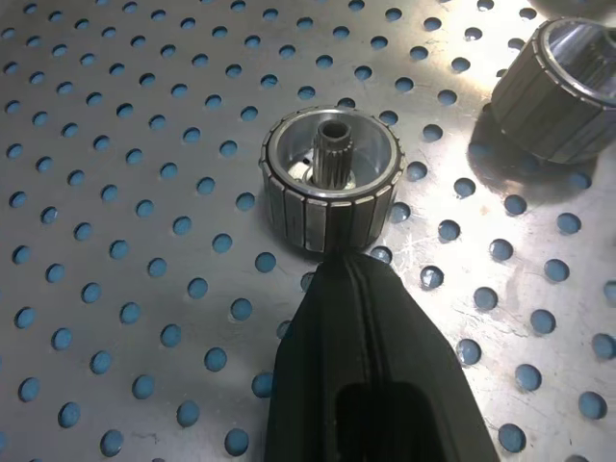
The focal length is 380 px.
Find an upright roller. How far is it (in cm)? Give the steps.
Pixel: (331, 183)
Edges: (332, 107), (332, 249)
Size in the image = 249 − 107 = 142 px
Actual size ≈ 4.1 cm
Distance from the camera = focal length × actual size / size in the image = 380 × 4.1 / 142 = 11.0 cm
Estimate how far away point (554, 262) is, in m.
0.106
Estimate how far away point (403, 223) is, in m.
0.114
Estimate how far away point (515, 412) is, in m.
0.093
